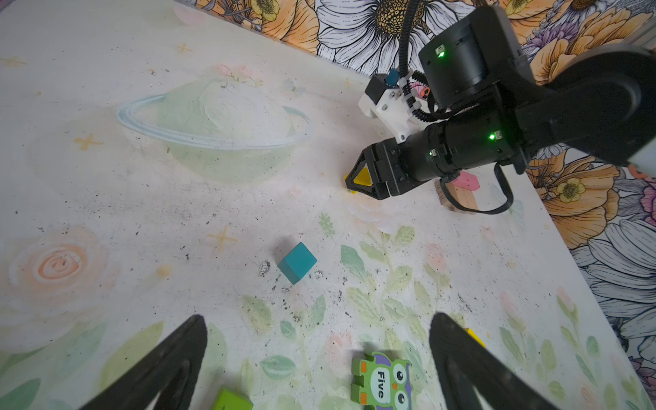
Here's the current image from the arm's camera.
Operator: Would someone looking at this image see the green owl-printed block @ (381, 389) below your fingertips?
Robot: yes
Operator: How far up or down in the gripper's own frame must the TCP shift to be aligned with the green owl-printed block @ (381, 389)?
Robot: 195 millimeters down
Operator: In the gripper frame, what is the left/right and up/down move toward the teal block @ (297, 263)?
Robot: 23 millimeters to the left, 93 millimeters down
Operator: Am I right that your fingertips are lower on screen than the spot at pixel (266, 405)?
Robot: no
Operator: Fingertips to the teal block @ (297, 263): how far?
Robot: 171 millimeters
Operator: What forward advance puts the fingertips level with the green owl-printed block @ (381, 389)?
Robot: 73 millimeters
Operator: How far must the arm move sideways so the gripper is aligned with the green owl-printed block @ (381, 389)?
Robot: 68 millimeters to the right
